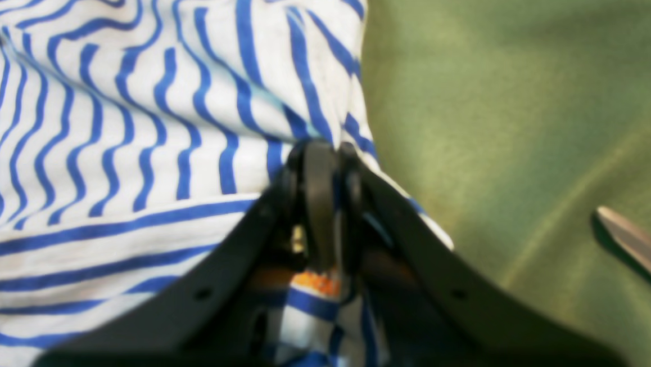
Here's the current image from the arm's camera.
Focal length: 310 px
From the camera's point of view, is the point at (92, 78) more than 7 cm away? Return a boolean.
True
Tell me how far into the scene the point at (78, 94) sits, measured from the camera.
About 14.9 cm.
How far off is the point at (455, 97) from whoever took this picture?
About 12.7 cm.
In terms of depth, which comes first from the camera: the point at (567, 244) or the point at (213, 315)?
The point at (213, 315).
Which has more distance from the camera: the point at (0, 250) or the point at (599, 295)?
The point at (0, 250).
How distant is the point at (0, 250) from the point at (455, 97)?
About 20.4 cm.
